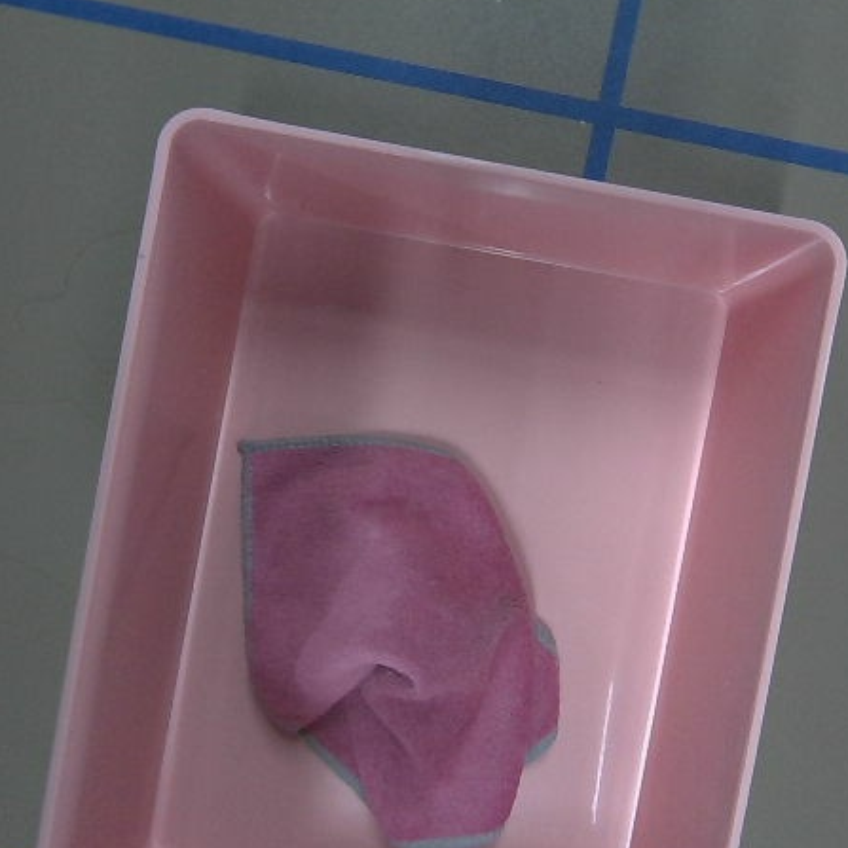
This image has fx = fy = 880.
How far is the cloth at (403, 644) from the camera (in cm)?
40.7
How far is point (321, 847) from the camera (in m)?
0.413
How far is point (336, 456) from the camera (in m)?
0.409
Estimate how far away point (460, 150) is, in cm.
40.9
